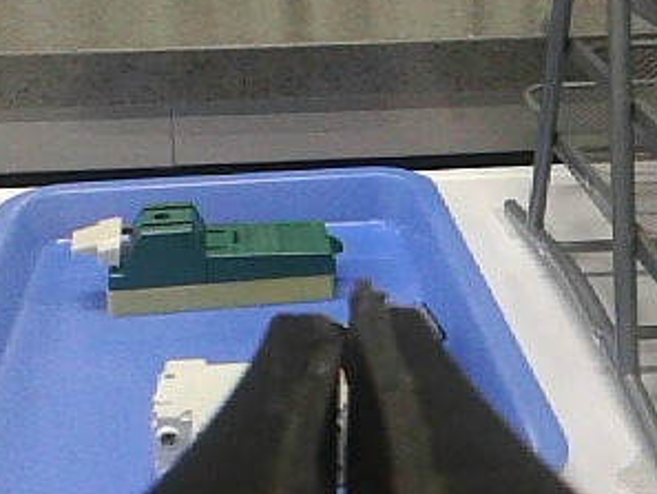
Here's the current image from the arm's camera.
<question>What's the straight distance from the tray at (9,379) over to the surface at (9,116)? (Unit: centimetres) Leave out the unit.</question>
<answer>26.6</answer>
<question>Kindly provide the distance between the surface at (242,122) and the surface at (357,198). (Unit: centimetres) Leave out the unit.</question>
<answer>12.0</answer>
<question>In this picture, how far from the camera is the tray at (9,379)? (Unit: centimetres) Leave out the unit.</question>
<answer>52.7</answer>
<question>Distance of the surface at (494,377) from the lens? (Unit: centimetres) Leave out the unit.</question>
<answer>47.6</answer>
